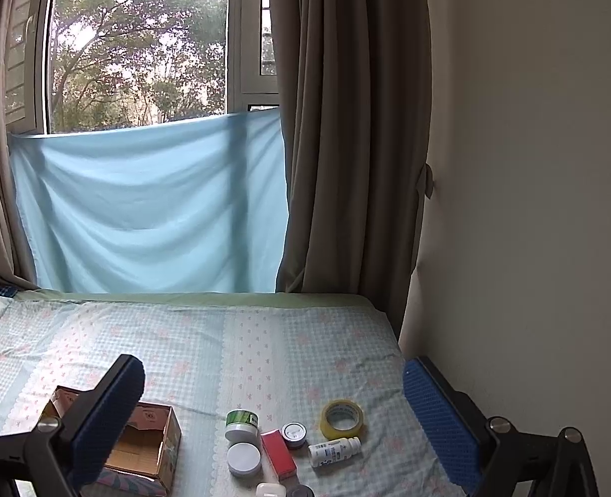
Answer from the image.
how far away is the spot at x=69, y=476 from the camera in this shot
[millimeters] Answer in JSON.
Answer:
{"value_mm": 43}
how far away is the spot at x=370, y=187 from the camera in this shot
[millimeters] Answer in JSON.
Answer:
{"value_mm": 923}
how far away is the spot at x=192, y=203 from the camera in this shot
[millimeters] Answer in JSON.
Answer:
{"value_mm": 1064}
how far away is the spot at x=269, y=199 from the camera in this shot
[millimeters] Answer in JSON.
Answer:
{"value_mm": 1100}
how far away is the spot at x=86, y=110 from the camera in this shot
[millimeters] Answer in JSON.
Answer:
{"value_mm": 899}
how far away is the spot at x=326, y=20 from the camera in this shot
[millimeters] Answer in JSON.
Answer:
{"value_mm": 630}
